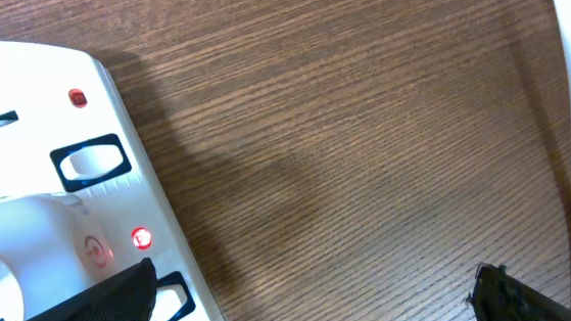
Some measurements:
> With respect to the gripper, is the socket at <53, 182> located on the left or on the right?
Left.
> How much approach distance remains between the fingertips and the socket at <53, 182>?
0.9in.
